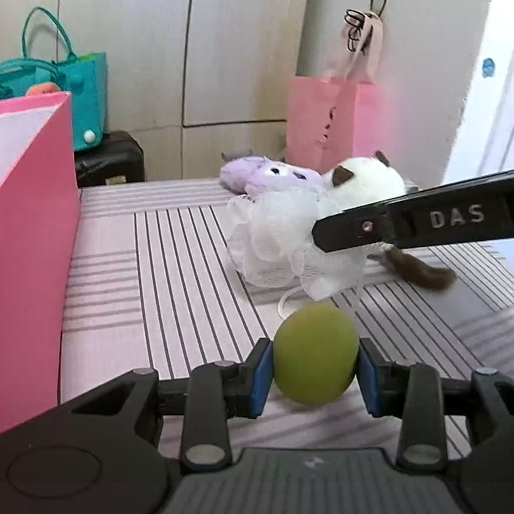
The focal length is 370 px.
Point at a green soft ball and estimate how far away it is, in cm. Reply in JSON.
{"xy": [316, 344], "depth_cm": 12.9}
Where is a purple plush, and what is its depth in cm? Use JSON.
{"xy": [252, 174], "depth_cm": 33.5}
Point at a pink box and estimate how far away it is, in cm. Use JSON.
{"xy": [21, 282], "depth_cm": 12.3}
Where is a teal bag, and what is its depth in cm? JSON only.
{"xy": [78, 75], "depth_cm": 58.0}
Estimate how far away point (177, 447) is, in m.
0.149
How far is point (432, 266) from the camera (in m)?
0.317
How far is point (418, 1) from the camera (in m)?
0.582
